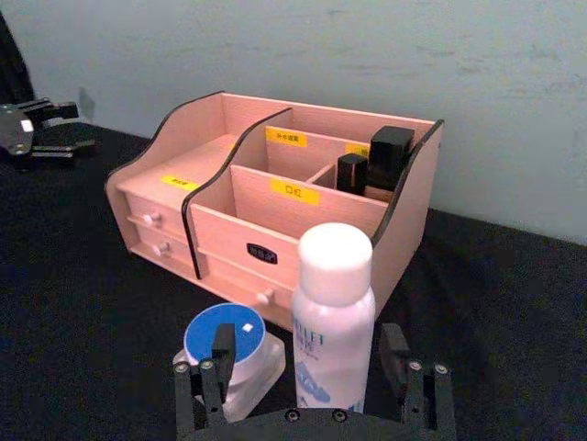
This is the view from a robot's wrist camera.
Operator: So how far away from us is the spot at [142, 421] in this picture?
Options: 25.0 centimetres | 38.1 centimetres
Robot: 25.0 centimetres
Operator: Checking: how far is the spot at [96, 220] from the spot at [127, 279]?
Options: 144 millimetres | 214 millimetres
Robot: 144 millimetres
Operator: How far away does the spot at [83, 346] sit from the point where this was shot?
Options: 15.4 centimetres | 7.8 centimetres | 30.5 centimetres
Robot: 30.5 centimetres
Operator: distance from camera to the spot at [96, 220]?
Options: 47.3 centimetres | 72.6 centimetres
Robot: 47.3 centimetres
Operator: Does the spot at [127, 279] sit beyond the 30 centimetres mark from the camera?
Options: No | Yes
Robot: Yes
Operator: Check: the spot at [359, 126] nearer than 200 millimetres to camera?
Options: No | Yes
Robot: No
